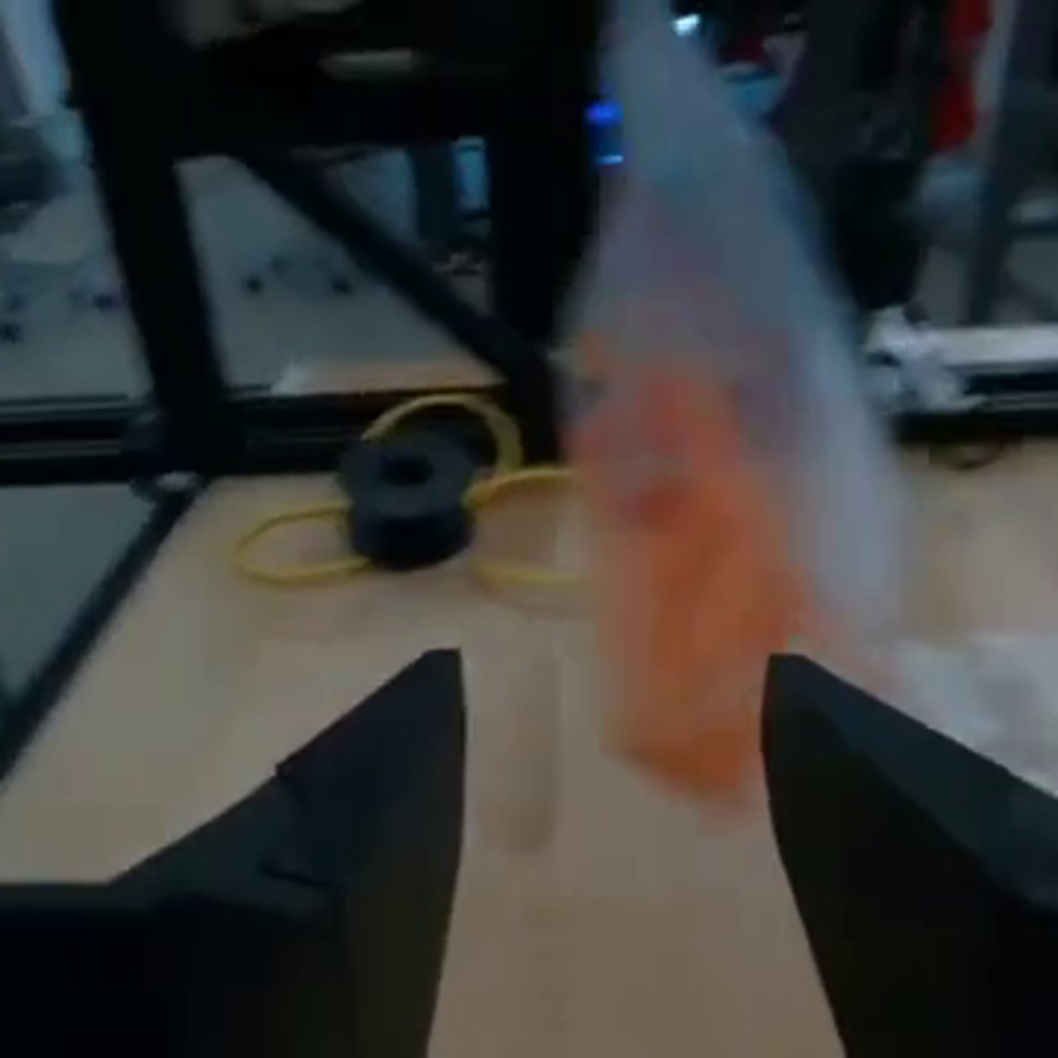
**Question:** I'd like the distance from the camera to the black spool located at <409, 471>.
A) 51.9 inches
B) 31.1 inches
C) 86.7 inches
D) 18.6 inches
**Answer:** D

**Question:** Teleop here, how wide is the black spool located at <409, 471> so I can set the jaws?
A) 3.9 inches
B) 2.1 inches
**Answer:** B

